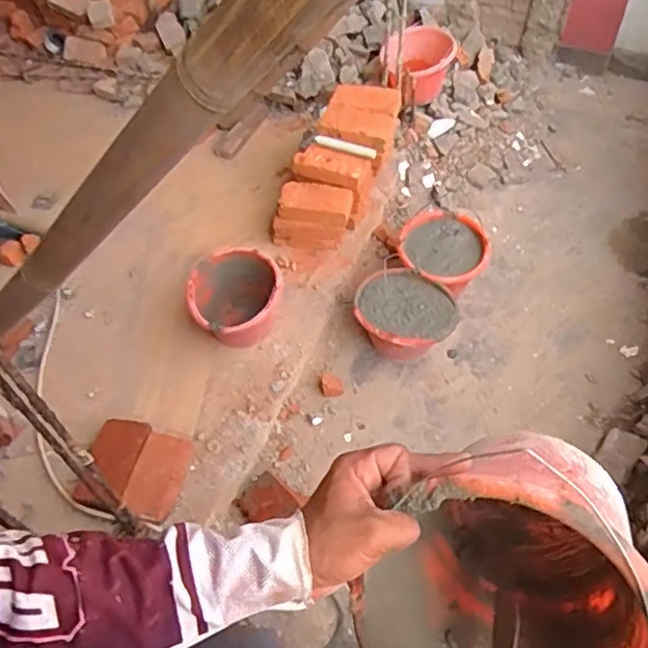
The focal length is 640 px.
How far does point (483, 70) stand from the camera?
8.284ft

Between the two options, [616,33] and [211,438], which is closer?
[211,438]

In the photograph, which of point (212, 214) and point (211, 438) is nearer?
point (211, 438)

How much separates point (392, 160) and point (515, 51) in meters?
0.914

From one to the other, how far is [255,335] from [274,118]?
0.993 meters

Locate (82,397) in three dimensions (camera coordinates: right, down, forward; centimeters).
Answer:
(-62.9, 19.1, 166.8)

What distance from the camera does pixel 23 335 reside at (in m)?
1.795

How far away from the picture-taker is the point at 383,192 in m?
2.128

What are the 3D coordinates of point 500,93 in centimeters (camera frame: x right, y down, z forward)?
(67.2, -87.8, 244.6)

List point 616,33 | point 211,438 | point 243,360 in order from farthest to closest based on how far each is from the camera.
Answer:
point 616,33 > point 243,360 > point 211,438

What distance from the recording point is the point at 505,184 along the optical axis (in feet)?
7.202

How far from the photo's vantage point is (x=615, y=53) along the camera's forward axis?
2467mm

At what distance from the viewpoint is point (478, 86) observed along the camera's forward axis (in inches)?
95.65

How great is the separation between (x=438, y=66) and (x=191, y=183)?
0.912 meters

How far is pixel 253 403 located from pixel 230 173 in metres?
0.898

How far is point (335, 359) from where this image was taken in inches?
70.17

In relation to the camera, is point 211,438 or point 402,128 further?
point 402,128

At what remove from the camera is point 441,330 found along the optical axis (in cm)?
163.6

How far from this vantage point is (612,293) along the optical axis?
1884mm

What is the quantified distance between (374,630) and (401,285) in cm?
125.2

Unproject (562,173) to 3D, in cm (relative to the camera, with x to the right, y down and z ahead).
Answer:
(82.1, -51.7, 220.7)

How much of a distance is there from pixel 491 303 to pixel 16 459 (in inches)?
52.68

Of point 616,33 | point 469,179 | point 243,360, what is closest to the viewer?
point 243,360
